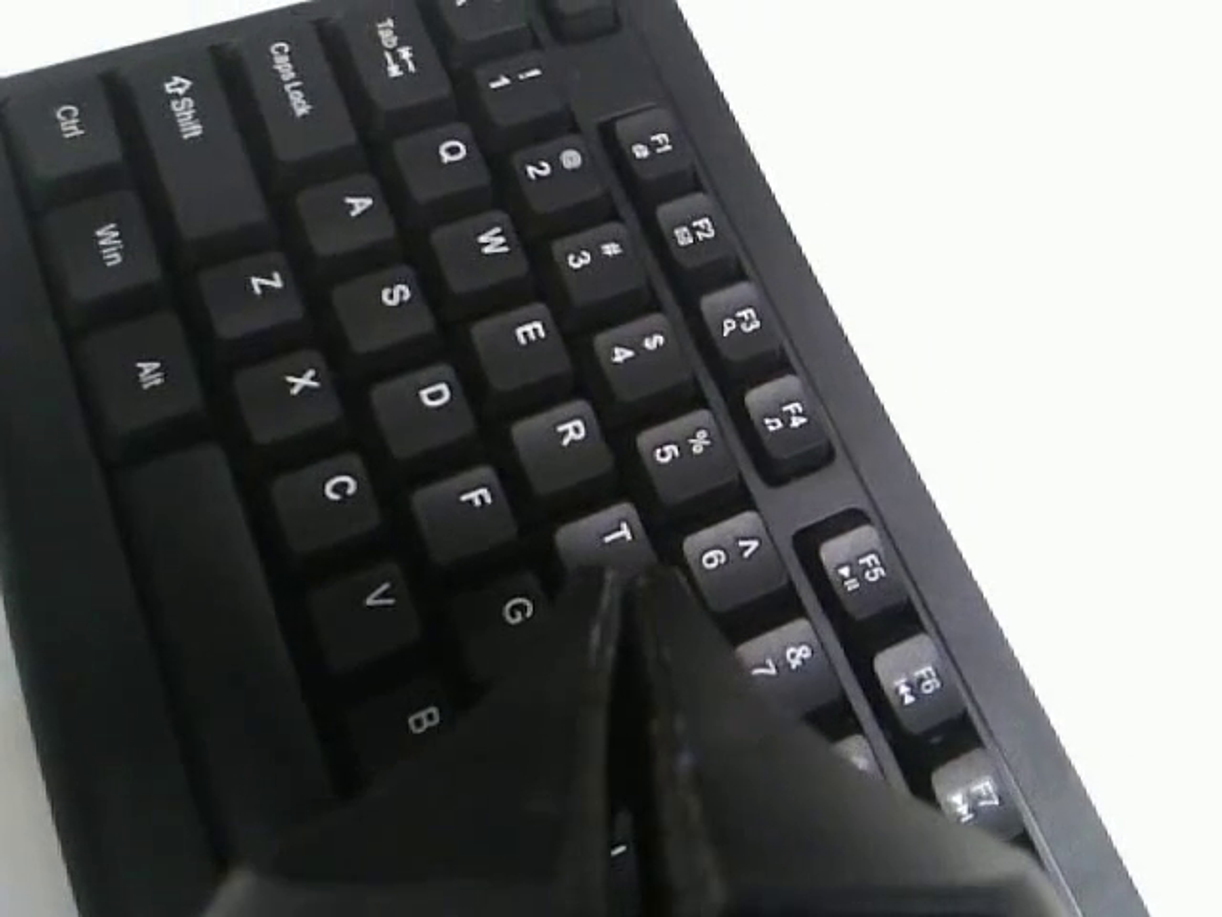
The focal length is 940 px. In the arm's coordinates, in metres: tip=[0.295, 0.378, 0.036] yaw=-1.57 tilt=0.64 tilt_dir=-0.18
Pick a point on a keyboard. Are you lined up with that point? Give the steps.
Keyboard: at (417, 310)
Where the gripper would land if lowered vertically: (592, 683)
Gap right in the picture ≈ -0.031 m
Gap up in the picture ≈ 0.060 m
Picture right, in the arm's axes = (cos(yaw), sin(yaw)) = (cos(-1.57), sin(-1.57)) = (0.001, -1.000)
Picture up, in the arm's axes = (-sin(yaw), cos(yaw)) = (1.000, 0.001)
Move = gap right * picture right + gap up * picture up = -0.031 * (0.001, -1.000) + 0.060 * (1.000, 0.001) = (0.060, 0.031) m
Target = tip + move = (0.295, 0.378) + (0.060, 0.031) = (0.355, 0.409) m
Length of the move = sqrt(0.060^2 + 0.031^2) = 0.068 m
Lined up (within 0.02 m)? 0.068 >= 0.02, so no
